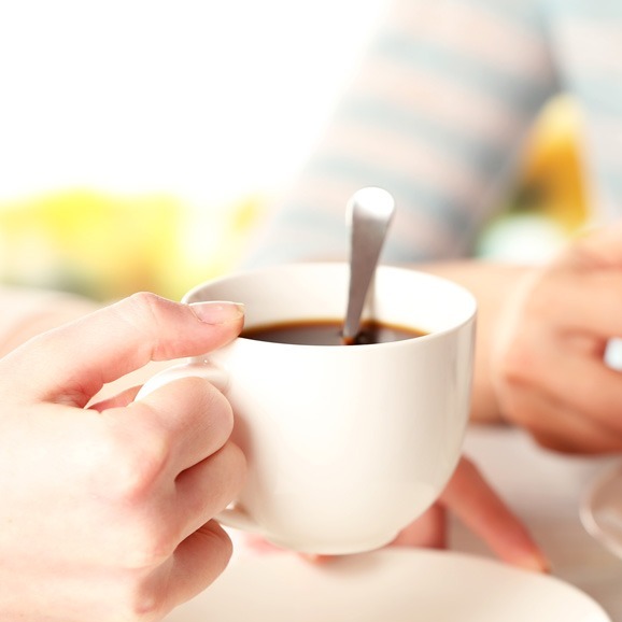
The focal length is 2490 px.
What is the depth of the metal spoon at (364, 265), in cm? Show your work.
Edges: (384, 190), (344, 344)
True size parallel to the image plane ≈ 4.8 cm
Size in pixels = √((384 - 344)² + (344 - 190)²) = 159 px
Depth = focal length · true size / size in pixels = 2490 · 4.8 / 159 = 75.2 cm
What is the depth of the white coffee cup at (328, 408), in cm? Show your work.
Edges: (139, 395), (471, 395)
True size parallel to the image plane ≈ 9.4 cm
Size in pixels = 471 - 139 = 332 px
Depth = focal length · true size / size in pixels = 2490 · 9.4 / 332 = 70.5 cm
